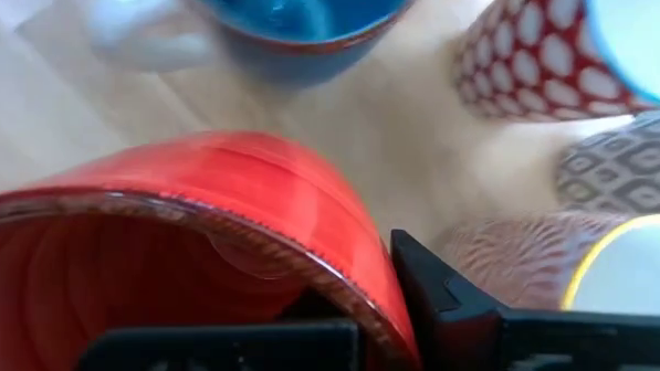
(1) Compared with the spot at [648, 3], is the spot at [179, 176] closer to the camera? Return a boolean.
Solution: true
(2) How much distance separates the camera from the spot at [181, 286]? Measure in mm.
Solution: 119 mm
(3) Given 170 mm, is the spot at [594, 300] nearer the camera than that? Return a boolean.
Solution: true
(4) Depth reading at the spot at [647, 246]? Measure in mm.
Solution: 126 mm
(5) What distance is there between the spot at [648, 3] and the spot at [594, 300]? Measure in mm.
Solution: 107 mm
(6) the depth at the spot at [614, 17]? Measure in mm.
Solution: 120 mm
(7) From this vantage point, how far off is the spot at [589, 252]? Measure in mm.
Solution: 121 mm
